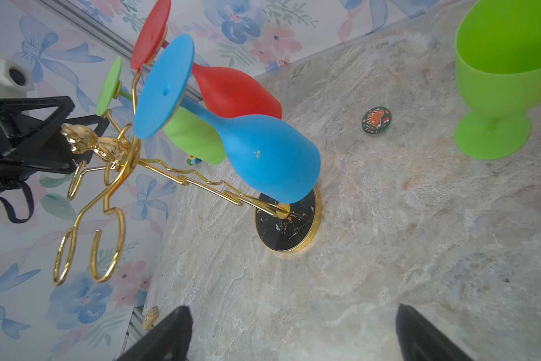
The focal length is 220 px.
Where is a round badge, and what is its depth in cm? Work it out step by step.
Position in the image: (378, 117)
Endpoints: (367, 111), (385, 129)
Size in pixels = √((385 − 367)² + (129 − 111)²) = 25 px
True size ≈ 4.6 cm
Distance = focal length × true size / size in pixels = 220 × 4.6 / 25 = 40.5 cm
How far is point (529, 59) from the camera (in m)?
0.200
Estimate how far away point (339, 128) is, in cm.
42.8
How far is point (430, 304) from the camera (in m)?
0.283
